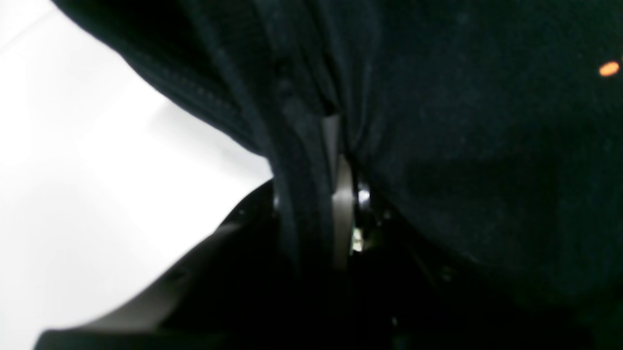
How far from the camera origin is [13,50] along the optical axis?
0.478ft
